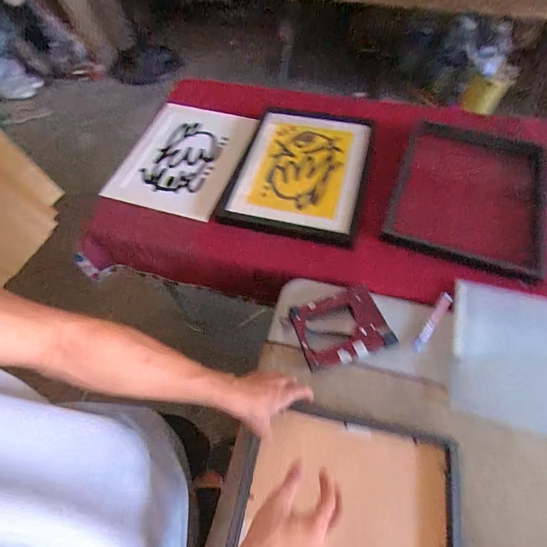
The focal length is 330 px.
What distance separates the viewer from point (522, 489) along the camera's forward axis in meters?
0.49

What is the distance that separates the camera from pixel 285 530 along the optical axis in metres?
0.34

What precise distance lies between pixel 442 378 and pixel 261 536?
0.39 metres

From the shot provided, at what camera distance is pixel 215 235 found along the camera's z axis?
2.515 ft

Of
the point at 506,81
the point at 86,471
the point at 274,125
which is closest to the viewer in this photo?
the point at 86,471

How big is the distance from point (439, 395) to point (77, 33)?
2.81m

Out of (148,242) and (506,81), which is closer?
(148,242)

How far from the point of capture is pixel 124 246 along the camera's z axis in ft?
2.62

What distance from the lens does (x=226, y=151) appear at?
2.850ft

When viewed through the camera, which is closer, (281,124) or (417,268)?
(417,268)

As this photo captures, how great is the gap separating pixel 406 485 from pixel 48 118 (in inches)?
113.82

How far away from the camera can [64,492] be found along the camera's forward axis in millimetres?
251

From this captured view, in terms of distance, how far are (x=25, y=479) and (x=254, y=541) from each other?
23.4cm

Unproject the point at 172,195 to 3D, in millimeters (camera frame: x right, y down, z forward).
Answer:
(-246, -189, 802)

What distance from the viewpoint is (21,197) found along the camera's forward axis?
166.2 cm

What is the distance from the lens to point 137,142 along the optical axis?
87.5cm

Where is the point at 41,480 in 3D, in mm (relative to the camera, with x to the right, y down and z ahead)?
(-164, 147, 234)

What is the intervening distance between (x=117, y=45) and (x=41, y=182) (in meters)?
1.09

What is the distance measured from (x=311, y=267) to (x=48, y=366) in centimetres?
52.3

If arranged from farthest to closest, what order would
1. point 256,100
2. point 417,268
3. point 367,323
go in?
1. point 256,100
2. point 417,268
3. point 367,323

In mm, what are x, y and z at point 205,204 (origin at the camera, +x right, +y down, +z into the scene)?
(-161, -164, 784)

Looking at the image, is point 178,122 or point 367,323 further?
point 178,122

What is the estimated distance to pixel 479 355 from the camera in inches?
23.01
